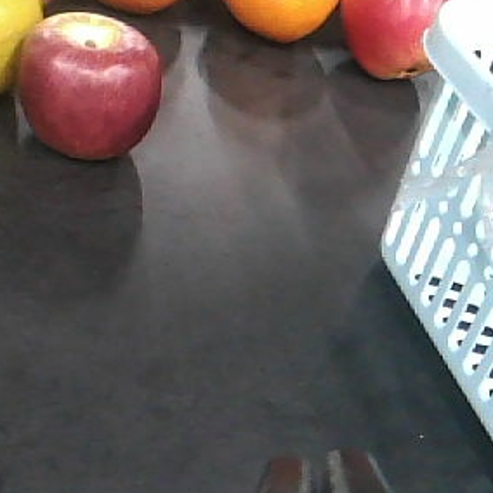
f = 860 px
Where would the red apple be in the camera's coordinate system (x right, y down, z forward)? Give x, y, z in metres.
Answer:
(-0.124, -0.120, 0.464)
